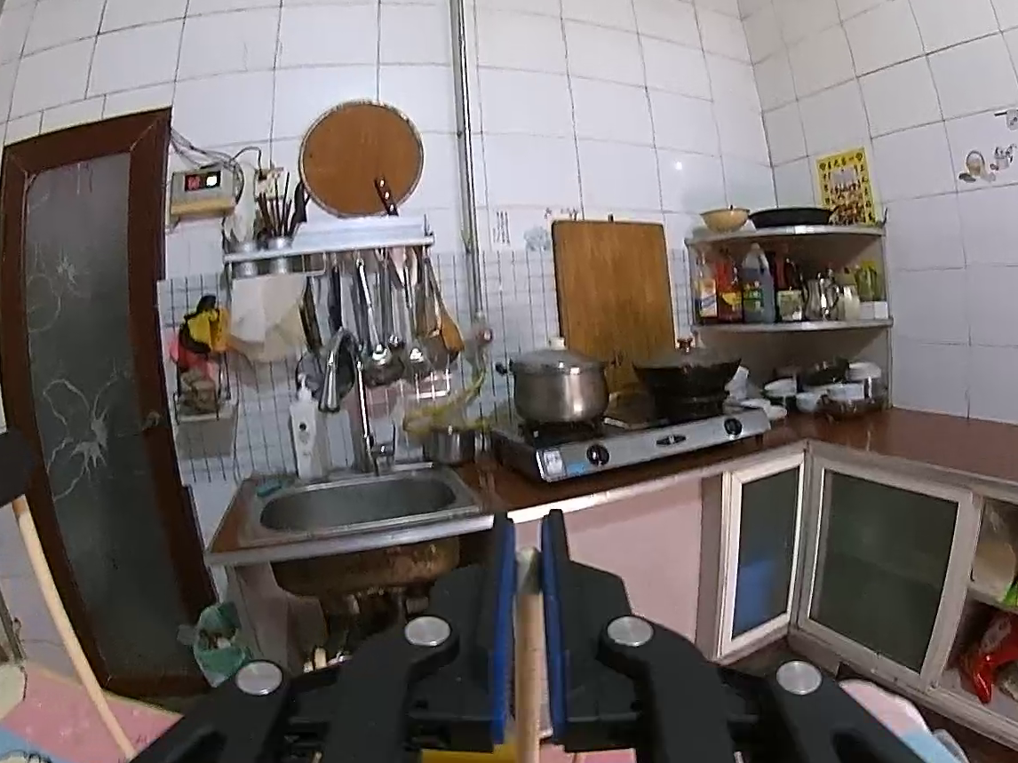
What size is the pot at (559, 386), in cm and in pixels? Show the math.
Real span ≈ 24.2 cm
Edge pixels: (515, 406), (603, 365)
Span in pixels = √((603 − 515)² + (406 − 365)²) = 97 px
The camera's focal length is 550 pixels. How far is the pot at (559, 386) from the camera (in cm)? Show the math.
Distance = focal length × real span ÷ span in pixels = 550 × 24.2 ÷ 97 = 137.2 cm
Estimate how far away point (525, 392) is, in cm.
136.5
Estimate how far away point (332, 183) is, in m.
1.431
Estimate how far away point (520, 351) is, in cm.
168.9
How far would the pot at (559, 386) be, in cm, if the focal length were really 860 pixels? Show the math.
Distance = focal length × real span ÷ span in pixels = 860 × 24.2 ÷ 97 = 214.6 cm
